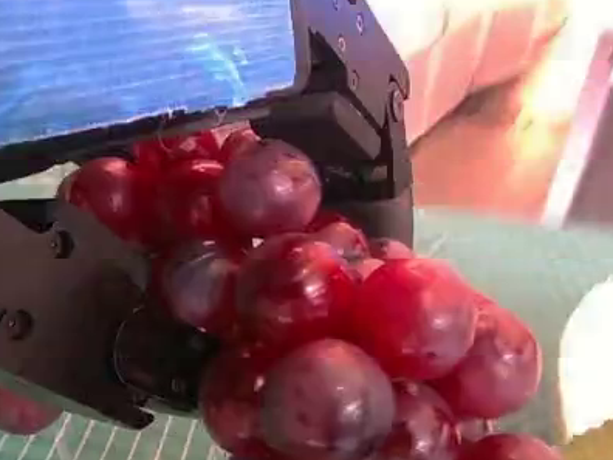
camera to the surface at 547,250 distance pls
Approx. 0.385 m
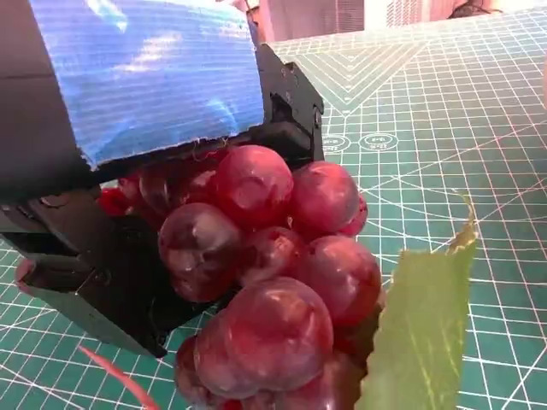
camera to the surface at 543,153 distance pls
Approx. 0.155 m
